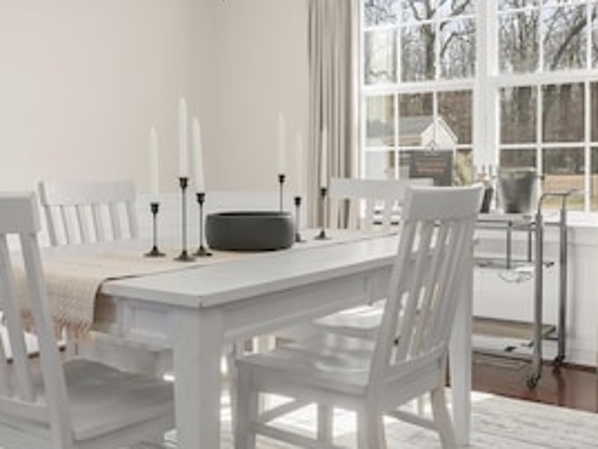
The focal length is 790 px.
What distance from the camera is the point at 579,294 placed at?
4528 millimetres

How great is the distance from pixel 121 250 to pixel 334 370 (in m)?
0.78

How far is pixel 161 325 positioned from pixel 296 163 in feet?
11.3

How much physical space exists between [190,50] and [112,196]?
2.54m

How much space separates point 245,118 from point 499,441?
9.75 feet

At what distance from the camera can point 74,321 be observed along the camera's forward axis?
1.98m

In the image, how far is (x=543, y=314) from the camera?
4624mm

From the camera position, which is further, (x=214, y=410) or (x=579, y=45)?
(x=579, y=45)

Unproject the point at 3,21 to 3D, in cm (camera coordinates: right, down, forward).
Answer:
(-163, -111, 412)

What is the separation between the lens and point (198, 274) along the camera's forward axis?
211 cm

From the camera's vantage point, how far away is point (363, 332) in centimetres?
293

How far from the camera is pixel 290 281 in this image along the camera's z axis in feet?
6.75

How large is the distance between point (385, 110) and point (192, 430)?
144 inches

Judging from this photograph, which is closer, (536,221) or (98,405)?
(98,405)

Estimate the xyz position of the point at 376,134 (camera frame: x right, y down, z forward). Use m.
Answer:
(0.49, -0.60, 5.25)

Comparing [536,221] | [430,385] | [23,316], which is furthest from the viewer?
[536,221]

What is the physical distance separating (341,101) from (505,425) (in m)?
2.34

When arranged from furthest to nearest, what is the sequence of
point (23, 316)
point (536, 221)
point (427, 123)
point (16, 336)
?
point (427, 123), point (536, 221), point (23, 316), point (16, 336)

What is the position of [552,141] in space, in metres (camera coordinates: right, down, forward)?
(1.42, -0.49, 4.68)

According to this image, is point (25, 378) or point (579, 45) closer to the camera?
point (25, 378)

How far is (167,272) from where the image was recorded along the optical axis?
211 cm

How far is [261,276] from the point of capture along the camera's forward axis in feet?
6.83

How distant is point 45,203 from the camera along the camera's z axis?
2841mm
